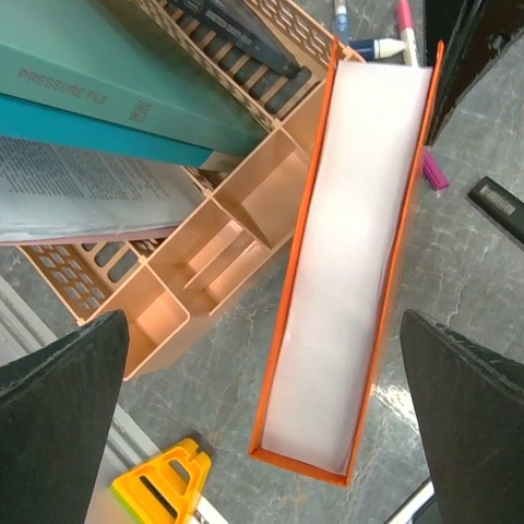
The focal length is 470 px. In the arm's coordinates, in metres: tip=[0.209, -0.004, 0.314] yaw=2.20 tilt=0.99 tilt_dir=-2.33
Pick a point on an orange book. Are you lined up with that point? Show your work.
Orange book: at (379, 97)
Where the gripper would land if lowered straight down: (298, 316)
Offset right in the image ≈ 0.036 m
Offset up in the image ≈ 0.089 m
Image right, in the arm's axes = (cos(yaw), sin(yaw)) = (cos(2.20), sin(2.20)) = (-0.589, 0.808)
Image up, in the arm's axes = (-sin(yaw), cos(yaw)) = (-0.808, -0.589)
Move = offset right × image right + offset up × image up = 0.036 × (-0.589, 0.808) + 0.089 × (-0.808, -0.589) = (-0.093, -0.023) m
Goal = tip + move = (0.209, -0.004) + (-0.093, -0.023) = (0.116, -0.027) m
Distance to move = √((-0.093)² + (-0.023)²) = 0.096 m
Lined up (within 0.02 m)? 0.096 ≥ 0.02, so no
